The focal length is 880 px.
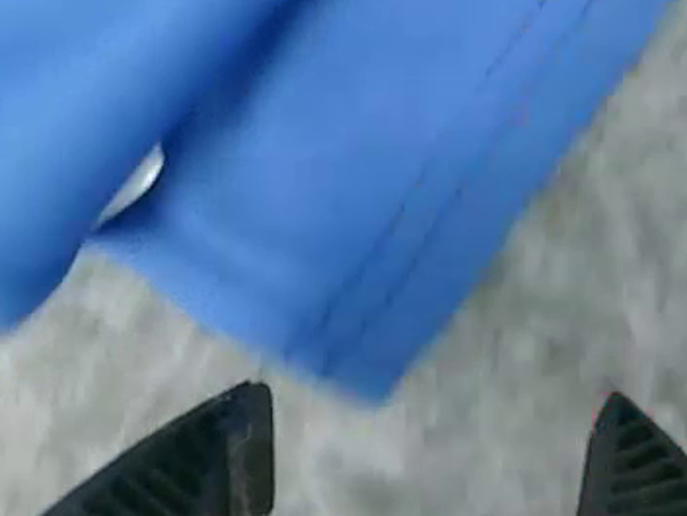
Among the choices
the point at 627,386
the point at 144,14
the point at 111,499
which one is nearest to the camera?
the point at 111,499

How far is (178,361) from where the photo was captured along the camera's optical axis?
0.15 metres

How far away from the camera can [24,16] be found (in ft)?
0.43

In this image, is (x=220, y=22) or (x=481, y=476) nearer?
(x=220, y=22)

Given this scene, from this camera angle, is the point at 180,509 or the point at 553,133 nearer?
the point at 180,509

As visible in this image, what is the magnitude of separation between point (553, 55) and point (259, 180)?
51 mm

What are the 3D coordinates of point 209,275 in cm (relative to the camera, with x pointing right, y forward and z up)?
(-2.3, 14.7, -0.3)

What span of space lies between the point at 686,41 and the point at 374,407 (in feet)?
0.26

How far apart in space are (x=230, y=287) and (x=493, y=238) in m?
0.04

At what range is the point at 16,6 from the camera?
0.13 m

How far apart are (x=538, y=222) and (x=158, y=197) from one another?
2.50 inches

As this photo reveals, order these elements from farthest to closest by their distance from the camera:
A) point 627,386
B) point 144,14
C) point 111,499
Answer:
point 627,386 > point 144,14 > point 111,499

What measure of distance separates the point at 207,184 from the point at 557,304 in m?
0.06

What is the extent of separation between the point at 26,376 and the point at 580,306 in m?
0.10

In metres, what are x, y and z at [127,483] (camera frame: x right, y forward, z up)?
(-0.026, 0.104, -0.027)

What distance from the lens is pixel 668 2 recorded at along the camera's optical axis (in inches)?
5.53

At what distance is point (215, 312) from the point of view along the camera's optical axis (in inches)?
5.85

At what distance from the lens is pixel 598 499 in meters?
0.10

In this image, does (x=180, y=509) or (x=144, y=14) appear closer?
(x=180, y=509)

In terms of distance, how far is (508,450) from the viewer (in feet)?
0.52

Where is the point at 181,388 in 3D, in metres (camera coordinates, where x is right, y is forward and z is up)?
(-0.028, 0.152, -0.023)

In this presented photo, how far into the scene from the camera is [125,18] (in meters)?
0.13

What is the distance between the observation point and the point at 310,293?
0.15 m
